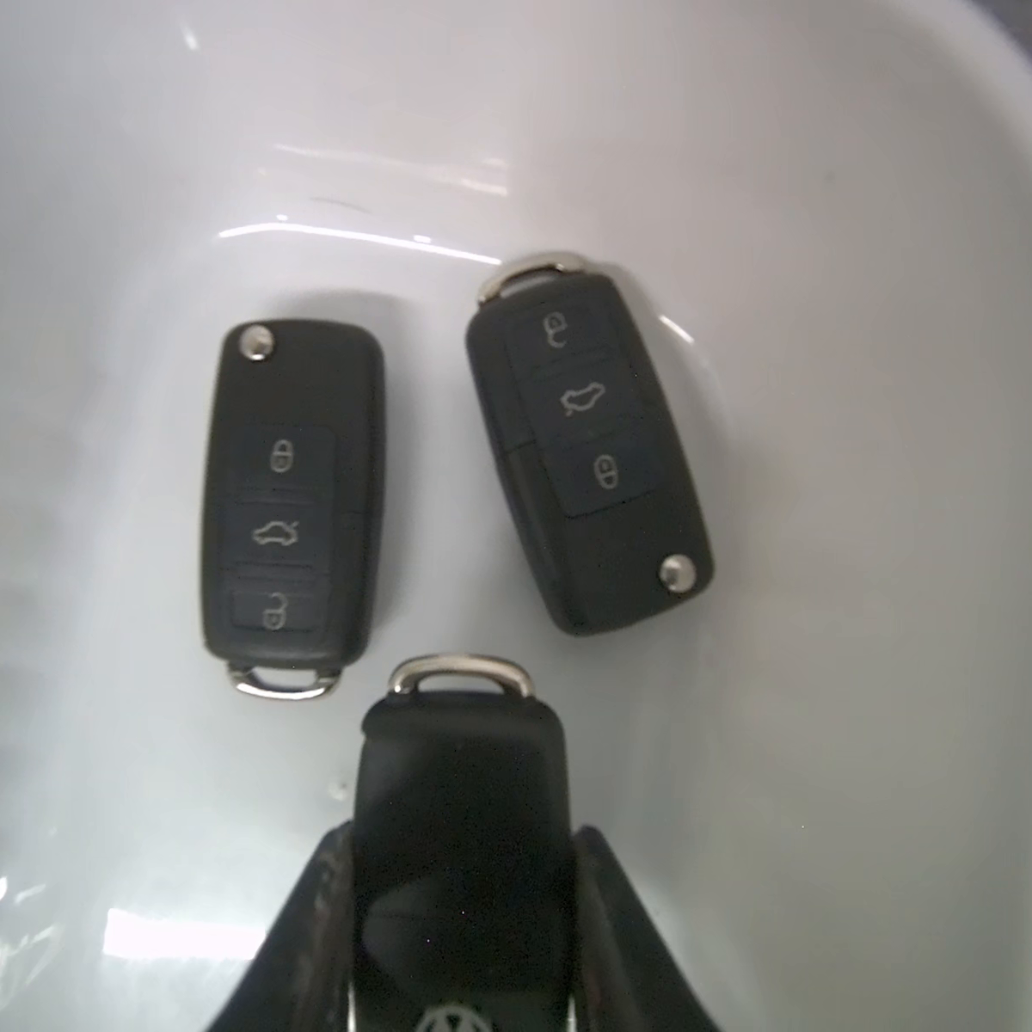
1. Can you estimate how wide the black car key located at x=297, y=435 actually is? A rough figure will do.
Around 3 cm across.
